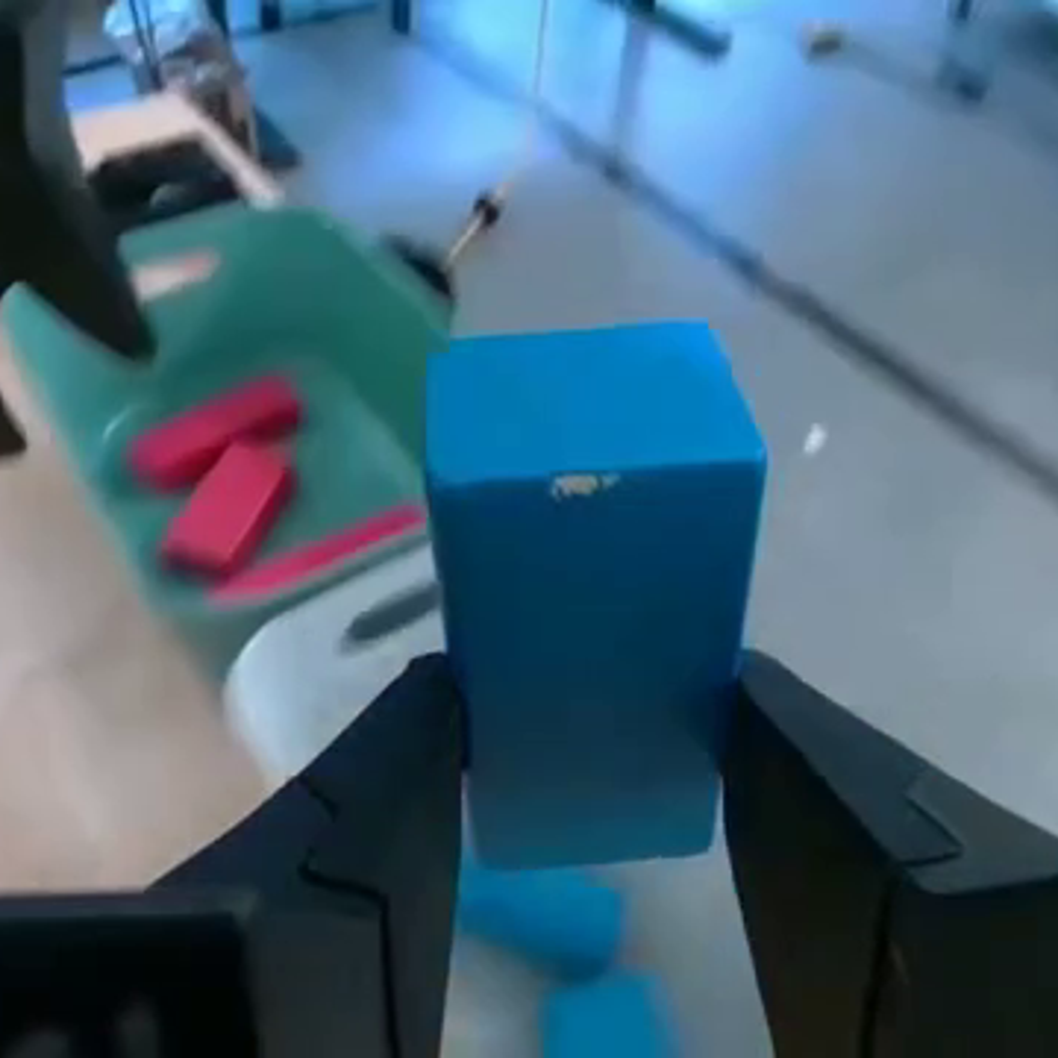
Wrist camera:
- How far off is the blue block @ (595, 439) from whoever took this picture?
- 8.3 centimetres
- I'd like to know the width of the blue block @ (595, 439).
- 2.8 centimetres
